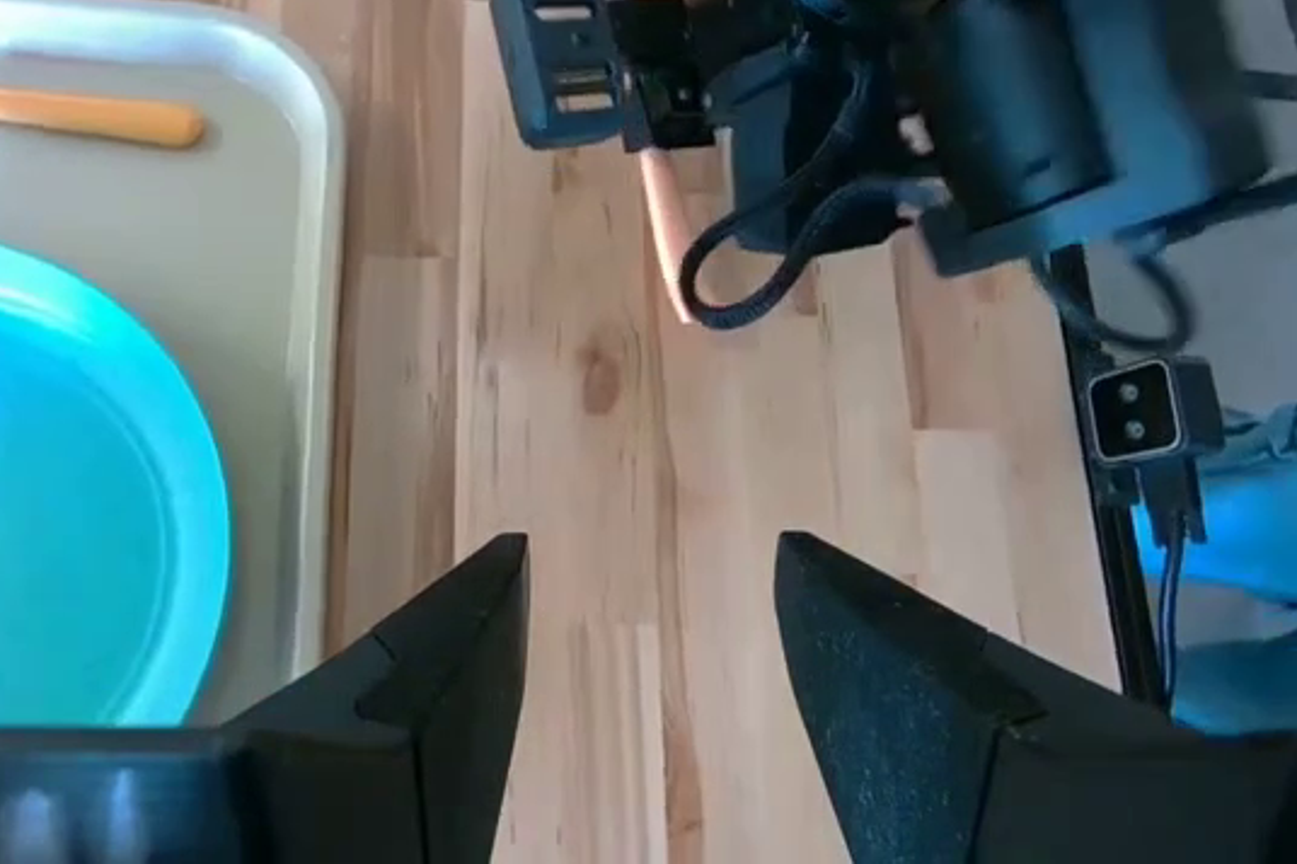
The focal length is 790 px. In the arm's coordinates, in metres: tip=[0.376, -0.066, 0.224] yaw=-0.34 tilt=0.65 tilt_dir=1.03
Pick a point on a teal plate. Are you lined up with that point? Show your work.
Teal plate: pixel (22, 516)
Where the gripper would land if it went straight down: (535, 634)
Error right in the picture ≈ -0.200 m
Error up in the picture ≈ 0.042 m
Picture right, in the arm's axes = (cos(yaw), sin(yaw)) = (cos(-0.34), sin(-0.34)) = (0.943, -0.333)
Picture up, in the arm's axes = (-sin(yaw), cos(yaw)) = (0.333, 0.943)
Move = error right × picture right + error up × picture up = -0.200 × (0.943, -0.333) + 0.042 × (0.333, 0.943) = (-0.175, 0.106) m
New position = tip + move = (0.376, -0.066) + (-0.175, 0.106) = (0.201, 0.040) m
Length of the move = √((-0.175)² + 0.106²) = 0.205 m
Lined up (within 0.02 m)? 0.205 ≥ 0.02, so no
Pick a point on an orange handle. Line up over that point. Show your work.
Orange handle: pixel (163, 124)
Where the gripper would land if it went straight down: (535, 634)
Error right in the picture ≈ -0.172 m
Error up in the picture ≈ 0.217 m
Picture right, in the arm's axes = (cos(yaw), sin(yaw)) = (cos(-0.34), sin(-0.34)) = (0.943, -0.333)
Picture up, in the arm's axes = (-sin(yaw), cos(yaw)) = (0.333, 0.943)
Move = error right × picture right + error up × picture up = -0.172 × (0.943, -0.333) + 0.217 × (0.333, 0.943) = (-0.090, 0.262) m
New position = tip + move = (0.376, -0.066) + (-0.090, 0.262) = (0.286, 0.196) m
Length of the move = √((-0.090)² + 0.262²) = 0.277 m
Lined up to begin with (within 0.02 m)? 0.277 ≥ 0.02, so no
